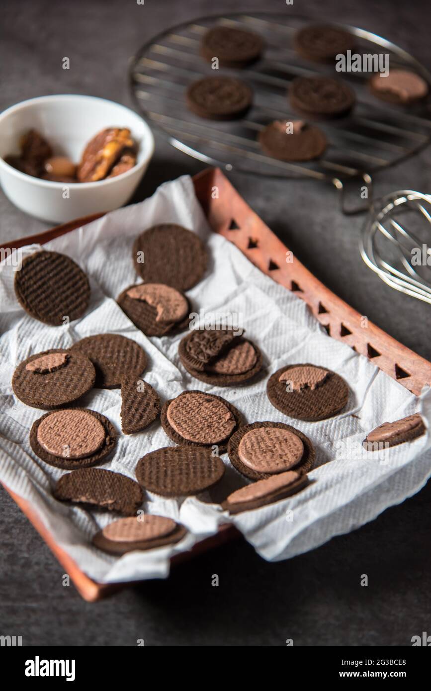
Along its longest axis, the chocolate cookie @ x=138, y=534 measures four centimetres.
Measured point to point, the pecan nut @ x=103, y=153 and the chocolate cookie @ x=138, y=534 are twenty-six centimetres apart.
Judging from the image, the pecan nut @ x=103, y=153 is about four centimetres long.
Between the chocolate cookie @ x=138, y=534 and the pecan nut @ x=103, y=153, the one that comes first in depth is the chocolate cookie.
